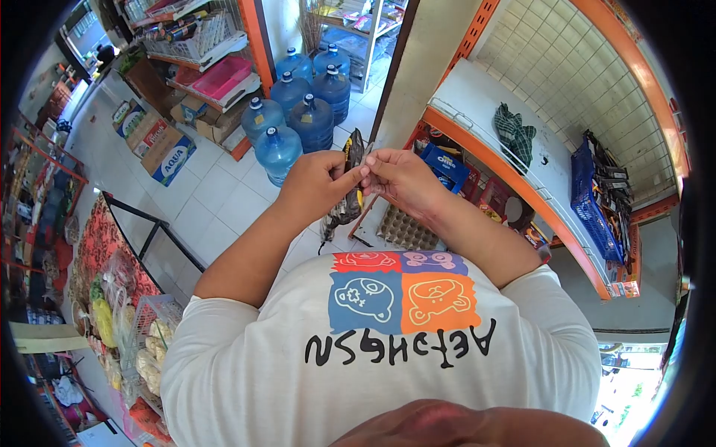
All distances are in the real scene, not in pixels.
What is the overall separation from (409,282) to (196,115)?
5.784 feet

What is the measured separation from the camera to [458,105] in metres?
0.398

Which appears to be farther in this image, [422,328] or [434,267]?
[434,267]

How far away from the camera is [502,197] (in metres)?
0.908

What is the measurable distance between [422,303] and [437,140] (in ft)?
2.407

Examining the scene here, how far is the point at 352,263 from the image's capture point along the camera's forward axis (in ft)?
0.889

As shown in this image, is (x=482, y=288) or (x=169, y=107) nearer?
(x=482, y=288)

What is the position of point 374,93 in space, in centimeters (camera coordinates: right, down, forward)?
(23.7, -124.0, 183.1)

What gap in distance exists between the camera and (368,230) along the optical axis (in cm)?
133.1

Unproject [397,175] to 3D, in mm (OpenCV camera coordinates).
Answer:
(59, -65, 269)

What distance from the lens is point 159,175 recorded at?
1345 mm

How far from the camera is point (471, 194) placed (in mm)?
820

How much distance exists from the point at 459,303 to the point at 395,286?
0.232 ft

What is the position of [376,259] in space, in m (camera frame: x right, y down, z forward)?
(0.035, 0.038, 0.279)

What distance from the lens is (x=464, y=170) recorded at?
0.710 metres

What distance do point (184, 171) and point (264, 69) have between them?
3.520 feet

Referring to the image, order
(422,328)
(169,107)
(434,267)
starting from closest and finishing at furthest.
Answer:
(422,328), (434,267), (169,107)

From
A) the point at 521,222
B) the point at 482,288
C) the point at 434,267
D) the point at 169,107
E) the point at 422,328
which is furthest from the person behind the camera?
the point at 169,107

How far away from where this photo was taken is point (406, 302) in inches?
8.55

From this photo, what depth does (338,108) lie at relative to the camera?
152.2cm

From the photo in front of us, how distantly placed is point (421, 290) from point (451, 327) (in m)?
0.054

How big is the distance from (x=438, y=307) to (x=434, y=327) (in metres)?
0.023

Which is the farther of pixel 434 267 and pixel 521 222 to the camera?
pixel 521 222
